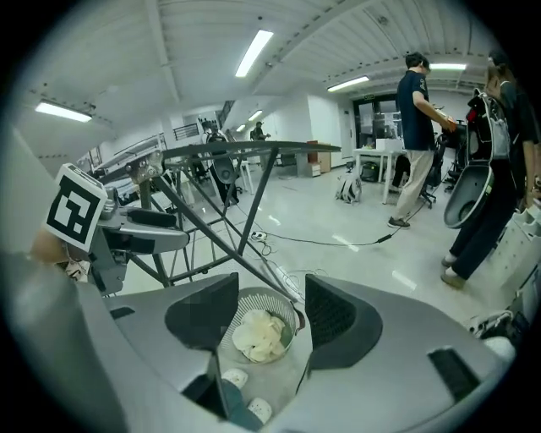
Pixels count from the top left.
How far off is the basket seen at (286, 306) from whoever took this picture?

~0.48m

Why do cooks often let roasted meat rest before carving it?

Resting helps the meat hold on to its juices when it is cut.

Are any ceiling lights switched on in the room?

Yes, several long ceiling lights are on.

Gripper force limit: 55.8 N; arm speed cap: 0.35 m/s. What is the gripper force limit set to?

The gripper force limit is set to 55.8 N.

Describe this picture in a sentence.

A fisheye view past two dark gripper fingers shows a bright workspace with a glossy floor, a round table on a metal frame, several people standing, and a basket holding pale crumpled material.

what depth is the point at (329, 128) at

~3.45m

